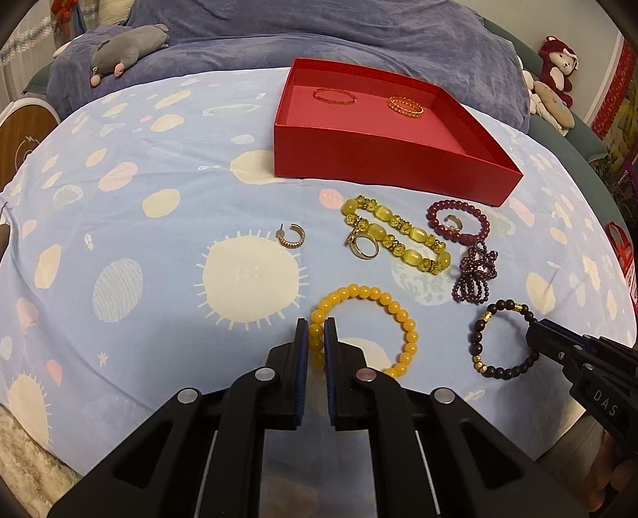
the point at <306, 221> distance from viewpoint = 18 cm
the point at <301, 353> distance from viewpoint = 9 cm
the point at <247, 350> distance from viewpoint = 13 cm
